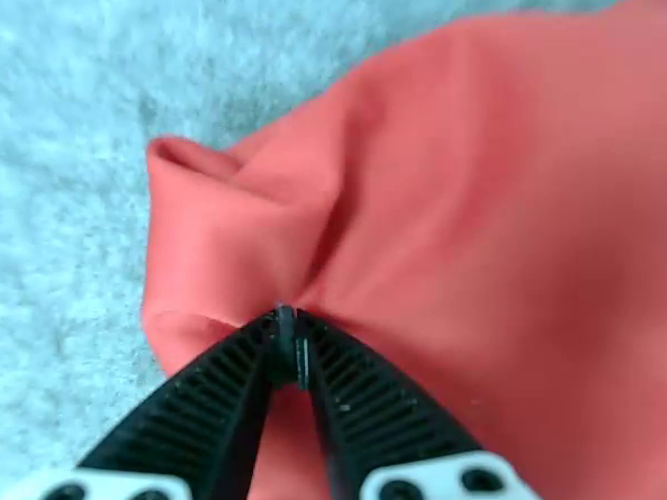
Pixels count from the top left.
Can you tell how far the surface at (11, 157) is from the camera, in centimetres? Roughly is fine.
13 cm

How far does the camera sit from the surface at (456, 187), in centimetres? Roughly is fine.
13 cm

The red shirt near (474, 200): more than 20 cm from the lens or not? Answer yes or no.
no

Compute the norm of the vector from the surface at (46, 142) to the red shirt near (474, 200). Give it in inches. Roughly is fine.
4 in

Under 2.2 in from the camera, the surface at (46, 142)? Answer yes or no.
no

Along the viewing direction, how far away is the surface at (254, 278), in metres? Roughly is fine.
0.12 m

